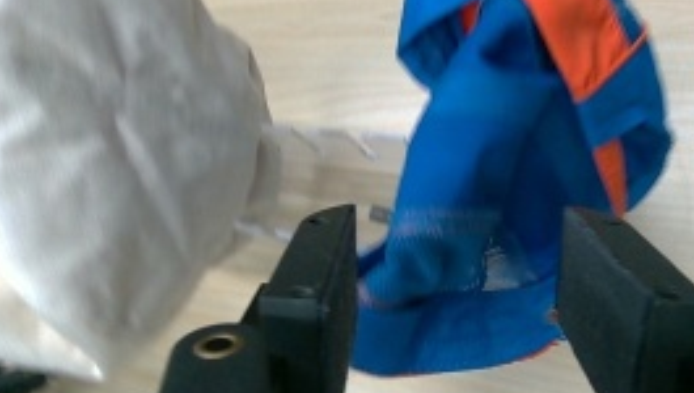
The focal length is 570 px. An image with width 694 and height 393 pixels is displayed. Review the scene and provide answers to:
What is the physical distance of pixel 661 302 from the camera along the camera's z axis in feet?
0.214

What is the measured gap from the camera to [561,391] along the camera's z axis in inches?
11.76

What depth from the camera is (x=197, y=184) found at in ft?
0.876

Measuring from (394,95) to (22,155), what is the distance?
0.248 meters

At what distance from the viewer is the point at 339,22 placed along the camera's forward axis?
445 mm

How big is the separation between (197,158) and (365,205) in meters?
0.148

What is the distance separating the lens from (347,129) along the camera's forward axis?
0.414 meters

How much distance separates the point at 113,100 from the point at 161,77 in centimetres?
2.5

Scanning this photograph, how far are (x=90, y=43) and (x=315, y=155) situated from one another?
206mm

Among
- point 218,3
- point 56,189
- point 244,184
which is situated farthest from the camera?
point 218,3

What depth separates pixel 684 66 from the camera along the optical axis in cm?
31.4

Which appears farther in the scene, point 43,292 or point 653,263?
point 43,292

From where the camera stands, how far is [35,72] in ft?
0.704

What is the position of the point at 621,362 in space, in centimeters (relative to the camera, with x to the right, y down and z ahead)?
(3.7, 2.3, 7.3)

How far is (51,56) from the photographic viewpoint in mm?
218

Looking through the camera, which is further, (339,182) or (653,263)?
(339,182)

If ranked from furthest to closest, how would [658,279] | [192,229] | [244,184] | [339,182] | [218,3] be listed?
1. [218,3]
2. [339,182]
3. [244,184]
4. [192,229]
5. [658,279]

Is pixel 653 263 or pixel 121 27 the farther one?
pixel 121 27

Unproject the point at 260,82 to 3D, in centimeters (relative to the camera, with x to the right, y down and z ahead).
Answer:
(-4.8, -6.5, 33.7)

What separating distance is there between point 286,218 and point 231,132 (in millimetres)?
138

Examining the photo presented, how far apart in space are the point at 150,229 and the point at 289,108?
0.723ft

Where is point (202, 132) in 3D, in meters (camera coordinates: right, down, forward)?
(-0.065, -0.029, 0.269)

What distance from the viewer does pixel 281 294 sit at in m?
0.072
